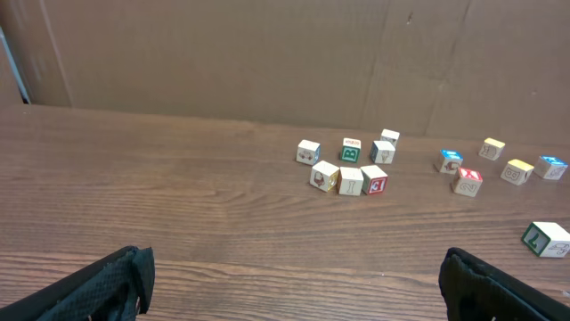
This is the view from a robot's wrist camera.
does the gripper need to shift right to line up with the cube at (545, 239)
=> yes
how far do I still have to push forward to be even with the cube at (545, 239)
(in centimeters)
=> Roughly 19.0 centimeters ahead of the tips.
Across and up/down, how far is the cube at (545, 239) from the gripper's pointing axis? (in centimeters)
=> It's 30.3 centimeters to the right and 15.7 centimeters down in the gripper's frame.
